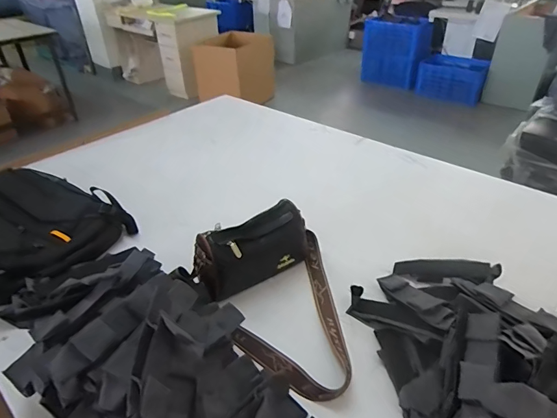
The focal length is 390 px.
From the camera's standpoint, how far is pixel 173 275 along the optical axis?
79.1 centimetres

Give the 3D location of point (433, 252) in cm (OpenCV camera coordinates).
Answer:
(40.9, 11.4, 103.0)

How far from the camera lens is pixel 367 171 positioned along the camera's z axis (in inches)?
52.17

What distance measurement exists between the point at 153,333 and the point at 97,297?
0.152 metres

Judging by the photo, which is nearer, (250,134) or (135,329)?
(135,329)

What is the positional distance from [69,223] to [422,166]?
1081 mm

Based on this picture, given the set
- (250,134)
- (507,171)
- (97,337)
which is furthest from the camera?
(507,171)

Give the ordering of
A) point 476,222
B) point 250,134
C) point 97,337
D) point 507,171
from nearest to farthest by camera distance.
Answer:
point 97,337 < point 476,222 < point 250,134 < point 507,171

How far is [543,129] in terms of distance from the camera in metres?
2.057

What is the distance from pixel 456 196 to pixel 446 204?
47 mm

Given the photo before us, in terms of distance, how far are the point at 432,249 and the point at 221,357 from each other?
0.669 m

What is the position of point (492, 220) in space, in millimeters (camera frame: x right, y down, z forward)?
(607, 32, 1105)

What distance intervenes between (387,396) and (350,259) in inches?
17.26

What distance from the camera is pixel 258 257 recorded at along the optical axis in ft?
2.623

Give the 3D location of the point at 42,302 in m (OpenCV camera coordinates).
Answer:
(-0.400, 0.158, 0.660)

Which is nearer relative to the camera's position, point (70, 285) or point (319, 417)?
point (319, 417)

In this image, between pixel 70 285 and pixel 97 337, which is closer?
pixel 97 337

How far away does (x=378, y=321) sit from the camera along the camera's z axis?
0.736m

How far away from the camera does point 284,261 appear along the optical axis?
2.828 ft

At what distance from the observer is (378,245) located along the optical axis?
1.073 m

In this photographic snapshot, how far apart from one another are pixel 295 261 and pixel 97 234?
50.1cm

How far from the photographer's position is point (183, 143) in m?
1.563

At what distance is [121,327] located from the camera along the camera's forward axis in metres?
0.580
